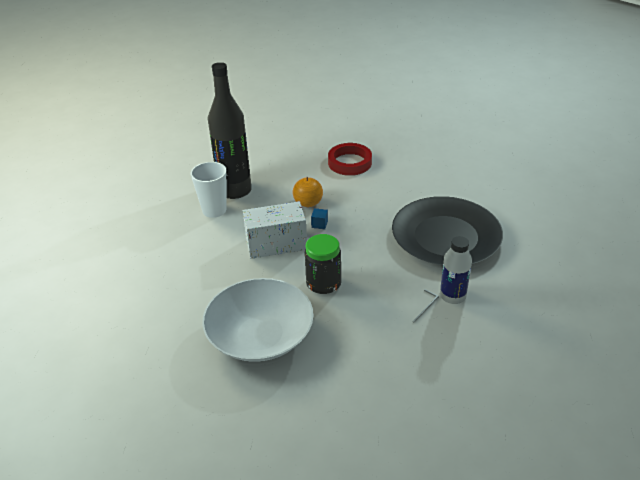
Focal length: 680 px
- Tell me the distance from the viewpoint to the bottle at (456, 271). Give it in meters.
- ~1.21m
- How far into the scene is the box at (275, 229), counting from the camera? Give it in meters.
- ~1.33m
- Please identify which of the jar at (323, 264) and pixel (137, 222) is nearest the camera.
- the jar at (323, 264)
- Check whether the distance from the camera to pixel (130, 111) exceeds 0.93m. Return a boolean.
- true
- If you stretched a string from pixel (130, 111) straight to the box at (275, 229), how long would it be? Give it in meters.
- ~0.73m
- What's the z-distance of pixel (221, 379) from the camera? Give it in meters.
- ~1.14m
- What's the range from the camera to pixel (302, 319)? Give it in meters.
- ~1.21m
